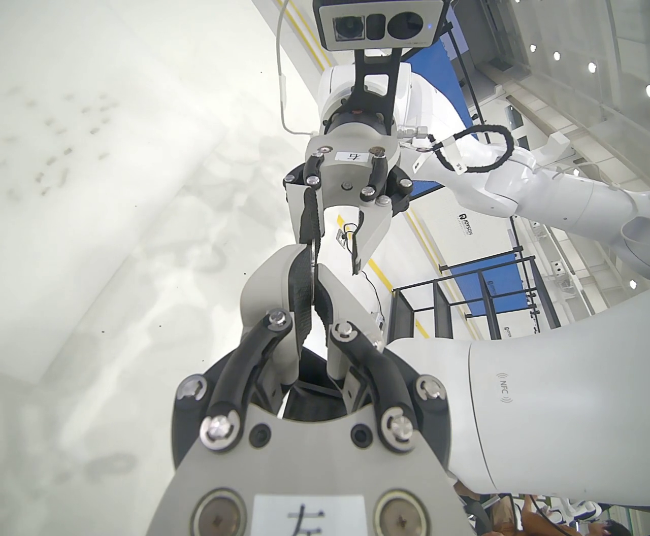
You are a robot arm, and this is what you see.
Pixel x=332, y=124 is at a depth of 0.7ft.
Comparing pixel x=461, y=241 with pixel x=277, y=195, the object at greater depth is pixel x=461, y=241.
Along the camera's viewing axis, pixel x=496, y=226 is 10.3ft out.
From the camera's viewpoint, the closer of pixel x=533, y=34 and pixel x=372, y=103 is pixel x=372, y=103.
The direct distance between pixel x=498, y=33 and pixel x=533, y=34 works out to 2.2ft.
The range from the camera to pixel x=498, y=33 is 15.1ft.
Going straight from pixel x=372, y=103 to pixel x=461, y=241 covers 12.6ft.
